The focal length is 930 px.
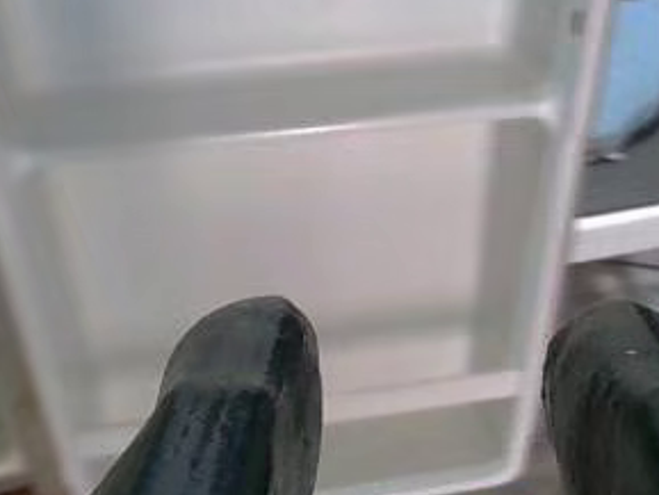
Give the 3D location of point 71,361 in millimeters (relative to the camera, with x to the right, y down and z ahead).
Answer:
(-183, 81, 661)

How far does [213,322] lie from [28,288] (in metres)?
0.52

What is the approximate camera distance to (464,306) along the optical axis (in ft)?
2.40

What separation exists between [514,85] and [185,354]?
0.52m

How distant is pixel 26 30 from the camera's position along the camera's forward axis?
1.710 feet

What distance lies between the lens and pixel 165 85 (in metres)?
0.56

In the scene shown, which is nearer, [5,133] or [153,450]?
[153,450]

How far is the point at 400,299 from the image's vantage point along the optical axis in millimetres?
716

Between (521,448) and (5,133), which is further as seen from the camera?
(521,448)

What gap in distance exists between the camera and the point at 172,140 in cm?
55.1

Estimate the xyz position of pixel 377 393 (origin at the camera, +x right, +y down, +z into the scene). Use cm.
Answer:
(3.8, 11.7, 73.7)

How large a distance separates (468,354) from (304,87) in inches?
11.23

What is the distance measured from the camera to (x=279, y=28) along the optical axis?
561 millimetres

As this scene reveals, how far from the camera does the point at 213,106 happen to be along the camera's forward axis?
56.1 centimetres

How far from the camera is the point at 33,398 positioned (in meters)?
0.67

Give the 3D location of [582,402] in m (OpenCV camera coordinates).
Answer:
(0.025, 0.015, 0.089)

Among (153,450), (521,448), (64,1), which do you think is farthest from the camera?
(521,448)

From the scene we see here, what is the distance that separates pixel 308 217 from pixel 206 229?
0.238 ft

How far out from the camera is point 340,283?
0.71 meters

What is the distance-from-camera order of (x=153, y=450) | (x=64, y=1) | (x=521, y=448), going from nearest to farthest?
(x=153, y=450) < (x=64, y=1) < (x=521, y=448)
